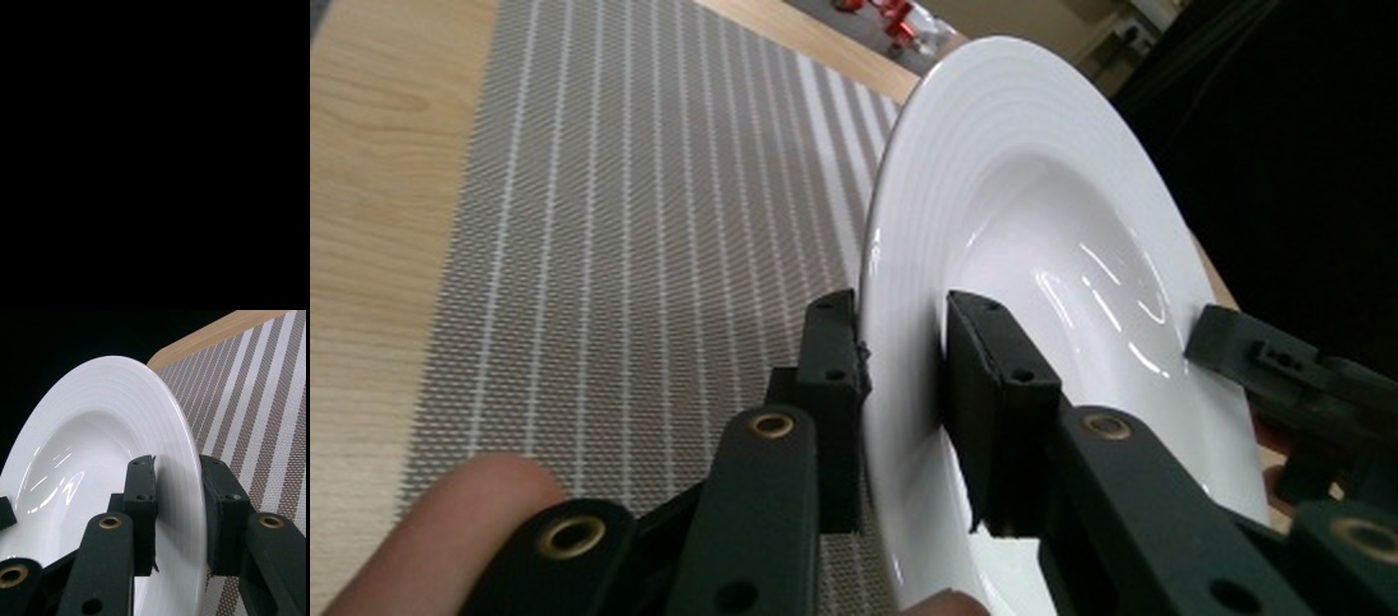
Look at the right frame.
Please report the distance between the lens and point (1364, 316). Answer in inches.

40.6 in.

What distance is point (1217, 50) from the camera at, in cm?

123.5 cm.

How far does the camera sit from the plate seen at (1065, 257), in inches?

7.5 in.

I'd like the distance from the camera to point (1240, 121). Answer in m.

1.190 m.

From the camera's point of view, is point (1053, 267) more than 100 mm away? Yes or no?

Yes.

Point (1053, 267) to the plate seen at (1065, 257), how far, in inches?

0.3 in.

